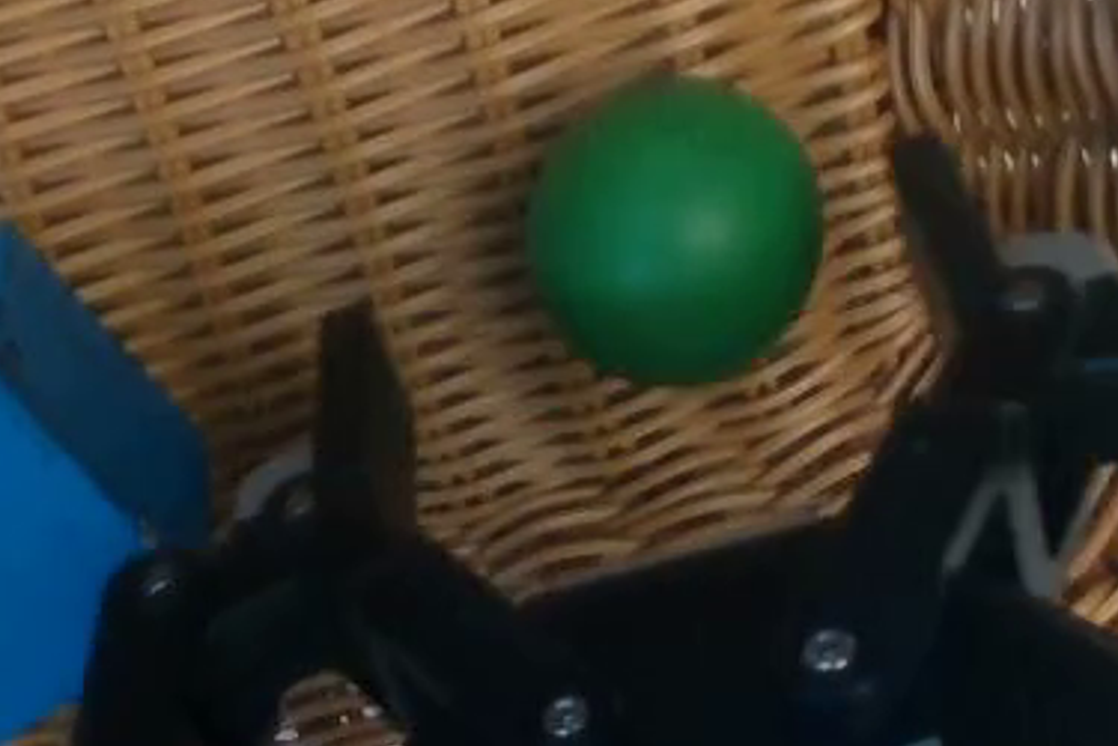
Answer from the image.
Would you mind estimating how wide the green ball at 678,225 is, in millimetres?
43
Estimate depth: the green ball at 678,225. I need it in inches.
10.0
